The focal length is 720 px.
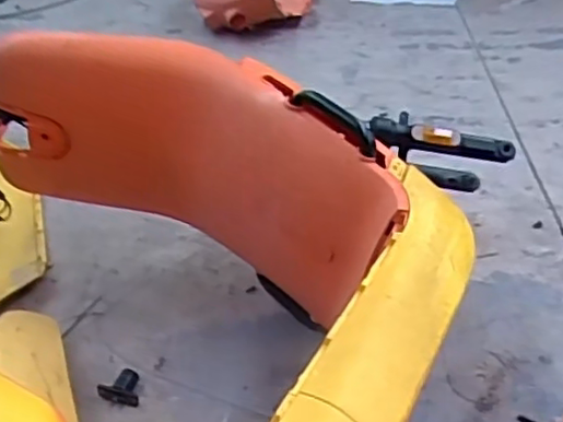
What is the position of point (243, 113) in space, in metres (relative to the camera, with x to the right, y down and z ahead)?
(-0.049, -0.125, 0.923)

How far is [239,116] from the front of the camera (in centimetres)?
92.3

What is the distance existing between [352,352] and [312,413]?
81mm

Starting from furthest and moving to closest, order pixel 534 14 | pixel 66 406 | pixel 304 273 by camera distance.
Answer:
pixel 534 14
pixel 304 273
pixel 66 406

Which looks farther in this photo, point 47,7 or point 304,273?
point 47,7

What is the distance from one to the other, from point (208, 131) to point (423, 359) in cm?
42.0

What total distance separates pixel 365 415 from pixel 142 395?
44.9cm

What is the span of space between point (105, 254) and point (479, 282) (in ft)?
2.025

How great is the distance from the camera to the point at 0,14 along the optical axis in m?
2.156

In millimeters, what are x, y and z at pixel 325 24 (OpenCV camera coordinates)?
(121, -516, 2009)

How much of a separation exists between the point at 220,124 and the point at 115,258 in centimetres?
41.0

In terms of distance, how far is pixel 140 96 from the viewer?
0.952 meters

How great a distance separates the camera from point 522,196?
4.239ft

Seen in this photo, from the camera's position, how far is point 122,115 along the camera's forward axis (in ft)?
3.180

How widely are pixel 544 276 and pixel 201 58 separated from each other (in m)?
0.623

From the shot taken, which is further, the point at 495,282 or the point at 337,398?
the point at 495,282

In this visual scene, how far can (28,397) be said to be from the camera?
59.7cm

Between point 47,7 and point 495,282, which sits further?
point 47,7

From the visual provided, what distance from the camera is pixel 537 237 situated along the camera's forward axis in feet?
3.931

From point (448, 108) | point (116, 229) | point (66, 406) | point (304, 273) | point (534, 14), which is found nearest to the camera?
point (66, 406)

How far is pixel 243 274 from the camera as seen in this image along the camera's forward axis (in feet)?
3.736

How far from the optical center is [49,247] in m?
1.220

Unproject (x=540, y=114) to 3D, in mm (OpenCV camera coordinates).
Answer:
(562, -210, 1578)
